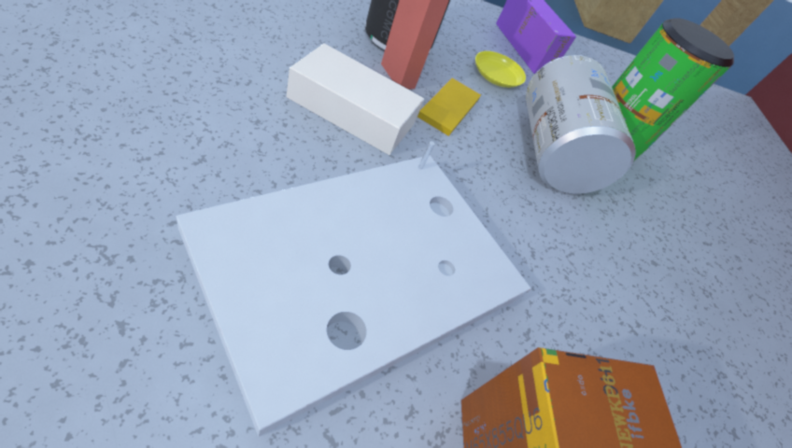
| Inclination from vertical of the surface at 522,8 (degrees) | 0° |
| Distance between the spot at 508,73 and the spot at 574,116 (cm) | 16 cm |
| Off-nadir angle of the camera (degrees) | 40° |
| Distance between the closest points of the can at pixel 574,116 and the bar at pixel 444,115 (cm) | 4 cm |
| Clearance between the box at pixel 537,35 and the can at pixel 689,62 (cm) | 8 cm |
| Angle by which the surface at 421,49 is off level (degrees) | 90° |
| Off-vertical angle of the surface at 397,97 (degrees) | 90° |
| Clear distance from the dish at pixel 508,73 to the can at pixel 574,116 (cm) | 3 cm |
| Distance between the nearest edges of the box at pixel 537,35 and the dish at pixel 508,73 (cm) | 3 cm |
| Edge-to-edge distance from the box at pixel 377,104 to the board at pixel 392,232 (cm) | 2 cm |
